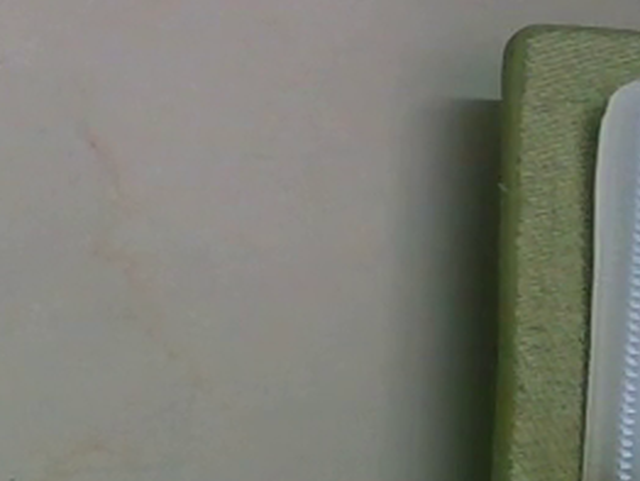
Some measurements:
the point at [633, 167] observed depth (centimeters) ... 11.0
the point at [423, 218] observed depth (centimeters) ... 11.2
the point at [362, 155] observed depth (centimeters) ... 10.9
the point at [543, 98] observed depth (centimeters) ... 10.4
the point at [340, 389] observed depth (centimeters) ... 11.0
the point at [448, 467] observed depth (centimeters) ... 11.5
